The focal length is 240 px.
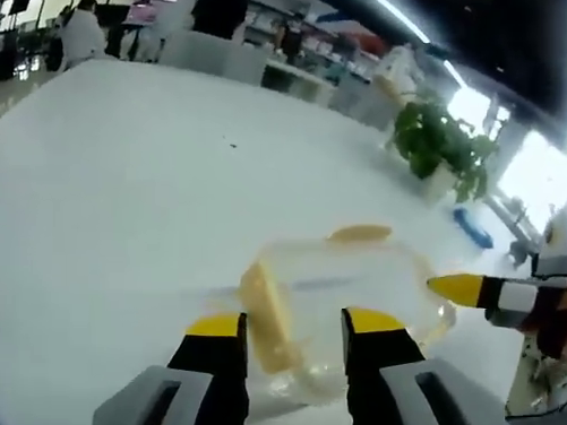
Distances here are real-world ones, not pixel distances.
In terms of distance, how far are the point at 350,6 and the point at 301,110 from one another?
4493mm

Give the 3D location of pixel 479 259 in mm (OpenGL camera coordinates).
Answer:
(510, -131, -468)

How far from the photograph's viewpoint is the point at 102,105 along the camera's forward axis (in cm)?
33.4

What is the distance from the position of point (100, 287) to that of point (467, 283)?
11.01 inches

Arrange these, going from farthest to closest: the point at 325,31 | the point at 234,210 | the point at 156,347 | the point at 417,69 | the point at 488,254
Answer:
the point at 325,31, the point at 417,69, the point at 488,254, the point at 234,210, the point at 156,347

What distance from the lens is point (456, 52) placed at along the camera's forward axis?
3.01 m

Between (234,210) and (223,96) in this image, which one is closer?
(234,210)

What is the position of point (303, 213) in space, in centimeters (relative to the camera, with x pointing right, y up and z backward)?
(2.7, -0.1, -32.2)

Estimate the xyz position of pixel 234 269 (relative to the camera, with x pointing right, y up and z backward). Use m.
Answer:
(-0.044, -0.052, -0.211)

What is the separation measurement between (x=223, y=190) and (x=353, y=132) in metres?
0.74

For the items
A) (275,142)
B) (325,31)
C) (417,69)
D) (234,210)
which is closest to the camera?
(234,210)

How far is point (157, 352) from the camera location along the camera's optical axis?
12.8 cm

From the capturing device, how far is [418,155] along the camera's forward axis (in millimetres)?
603

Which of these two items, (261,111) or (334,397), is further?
(261,111)

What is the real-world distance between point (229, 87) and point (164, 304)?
75.9 centimetres

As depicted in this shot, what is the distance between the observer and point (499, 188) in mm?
3014

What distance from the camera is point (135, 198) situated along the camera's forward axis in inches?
8.69

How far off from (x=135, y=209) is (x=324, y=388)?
23.2 centimetres

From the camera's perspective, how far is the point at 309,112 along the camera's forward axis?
0.86 meters

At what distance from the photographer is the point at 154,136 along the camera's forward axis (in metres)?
0.32

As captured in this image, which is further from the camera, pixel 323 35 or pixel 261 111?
pixel 323 35

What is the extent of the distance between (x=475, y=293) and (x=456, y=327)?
0.19 metres

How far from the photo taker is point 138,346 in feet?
0.41
